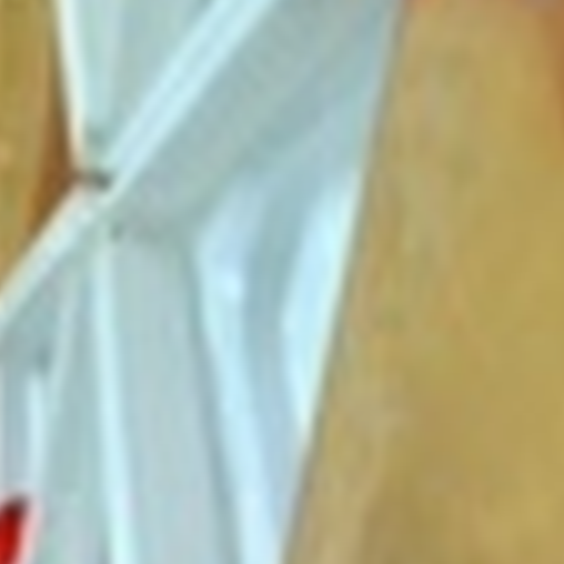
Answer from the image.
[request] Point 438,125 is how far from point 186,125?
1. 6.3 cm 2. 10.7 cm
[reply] 1
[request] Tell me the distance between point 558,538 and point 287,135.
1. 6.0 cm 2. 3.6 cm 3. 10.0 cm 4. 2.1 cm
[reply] 3
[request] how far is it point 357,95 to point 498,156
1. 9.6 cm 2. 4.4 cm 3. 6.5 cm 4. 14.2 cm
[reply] 3
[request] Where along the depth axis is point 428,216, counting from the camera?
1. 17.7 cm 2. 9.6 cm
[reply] 2
